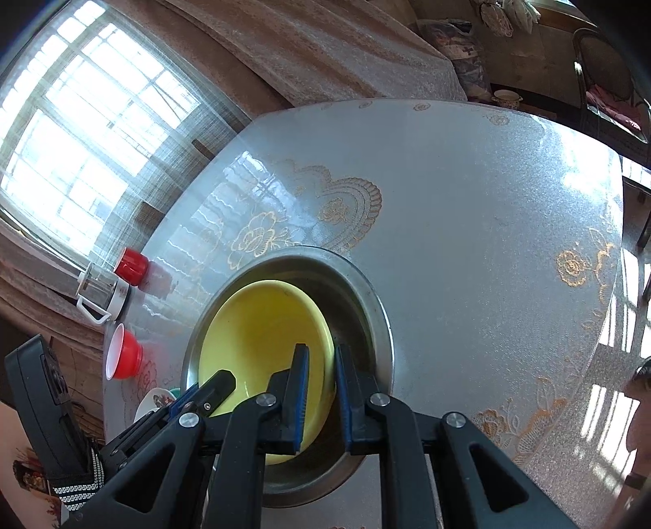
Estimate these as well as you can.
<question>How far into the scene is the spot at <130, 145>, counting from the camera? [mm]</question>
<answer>687 millimeters.</answer>
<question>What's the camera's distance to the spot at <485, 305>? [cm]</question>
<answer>13.8 centimeters.</answer>
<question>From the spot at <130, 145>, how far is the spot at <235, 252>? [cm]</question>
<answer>92.1 centimeters.</answer>
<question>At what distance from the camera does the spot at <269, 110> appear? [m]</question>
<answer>0.811 meters.</answer>
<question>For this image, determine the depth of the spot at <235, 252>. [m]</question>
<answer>0.326 meters.</answer>
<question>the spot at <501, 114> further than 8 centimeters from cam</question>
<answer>Yes.</answer>
